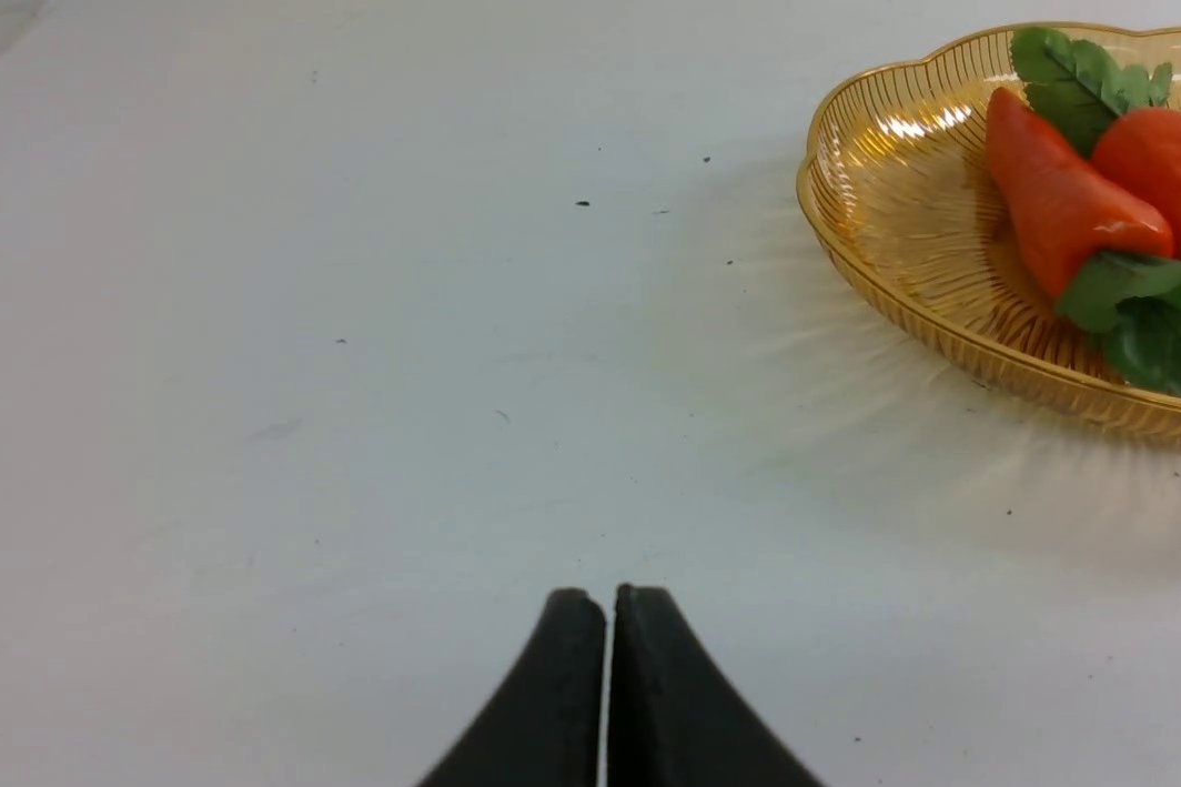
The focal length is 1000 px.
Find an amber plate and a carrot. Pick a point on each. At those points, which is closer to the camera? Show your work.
Amber plate: pixel (904, 207), depth ≈ 38.5 cm
Carrot: pixel (1076, 214), depth ≈ 32.2 cm
Comparison: 32.2 < 38.5
Closer to the camera: carrot
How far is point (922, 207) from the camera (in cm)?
38.7
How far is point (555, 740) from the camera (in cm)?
8.1
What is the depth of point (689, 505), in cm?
29.6
